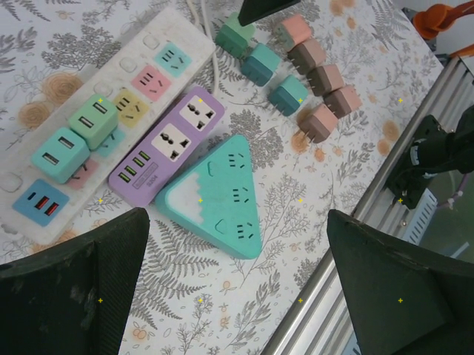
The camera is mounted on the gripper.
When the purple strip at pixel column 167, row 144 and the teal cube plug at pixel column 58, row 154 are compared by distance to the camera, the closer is the teal cube plug.
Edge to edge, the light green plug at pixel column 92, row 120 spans four centimetres.
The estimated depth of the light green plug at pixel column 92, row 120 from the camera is twenty-five centimetres.
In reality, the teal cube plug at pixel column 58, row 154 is four centimetres wide.
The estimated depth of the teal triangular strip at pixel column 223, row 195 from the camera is thirty-three centimetres.
